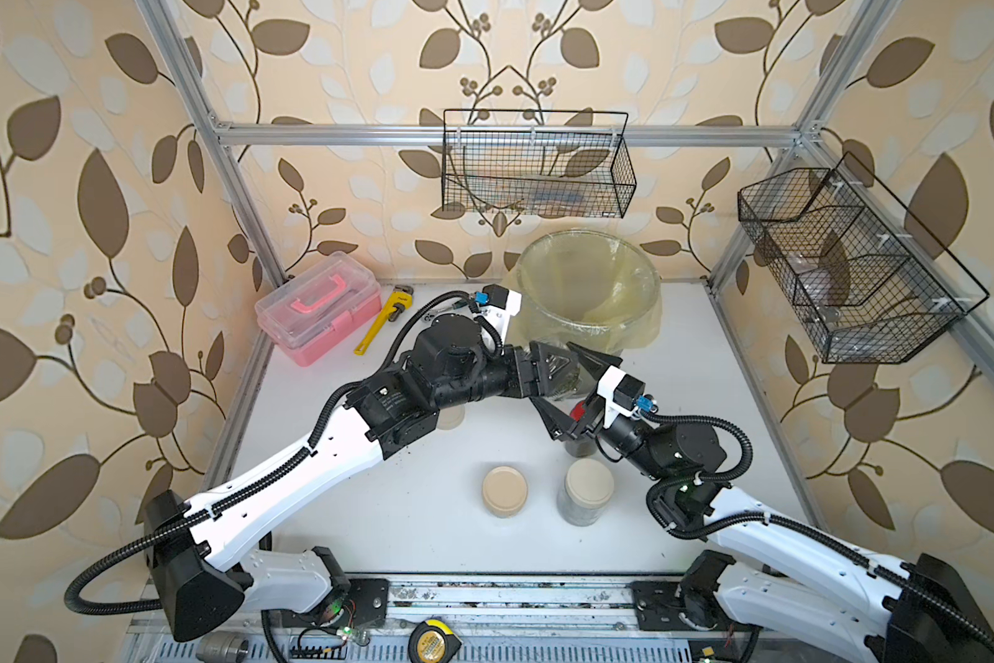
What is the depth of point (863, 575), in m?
0.45
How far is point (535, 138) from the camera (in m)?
0.92
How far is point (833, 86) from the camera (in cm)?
83.7
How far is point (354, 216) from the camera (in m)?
1.10
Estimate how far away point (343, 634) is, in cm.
72.6
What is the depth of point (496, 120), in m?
0.93
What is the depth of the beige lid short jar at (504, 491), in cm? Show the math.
Edges: (481, 491), (528, 491)
Physical size ~ 8.5 cm
Size in pixels = 528 - 481 = 47 px
Focal length ~ 460 px
Depth = focal length * physical size / size in pixels = 460 * 8.5 / 47 = 83.2 cm
